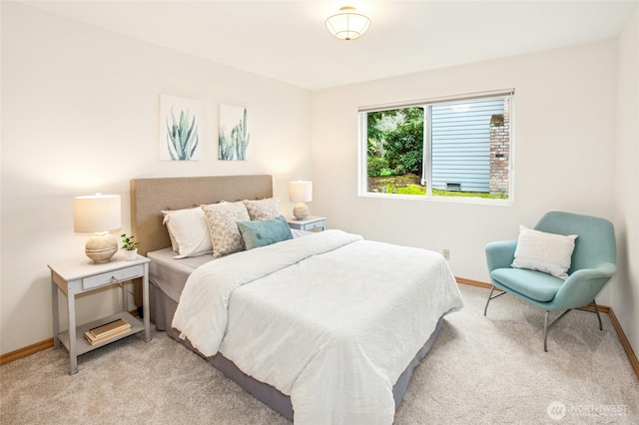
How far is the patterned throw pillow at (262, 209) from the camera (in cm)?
346.3
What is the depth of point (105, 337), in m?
2.506
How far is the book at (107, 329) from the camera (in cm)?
259.2
